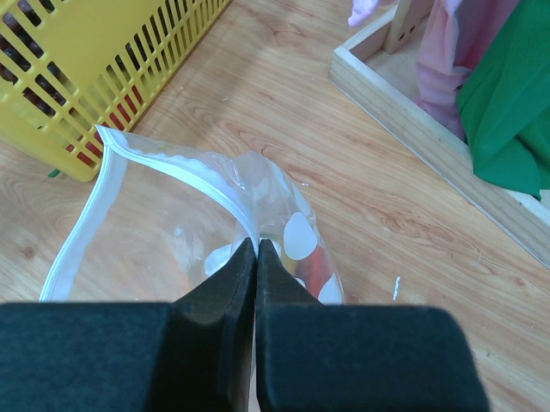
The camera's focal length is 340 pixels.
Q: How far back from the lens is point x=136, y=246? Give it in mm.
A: The depth is 381mm.
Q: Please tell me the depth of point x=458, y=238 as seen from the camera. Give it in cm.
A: Its depth is about 38.0cm.
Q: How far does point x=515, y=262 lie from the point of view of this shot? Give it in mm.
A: I'd estimate 368mm.
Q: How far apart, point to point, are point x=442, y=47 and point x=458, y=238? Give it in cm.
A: About 20.7cm.
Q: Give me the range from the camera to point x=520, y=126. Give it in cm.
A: Roughly 30.3cm from the viewpoint.
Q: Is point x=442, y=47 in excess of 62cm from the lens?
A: Nope.
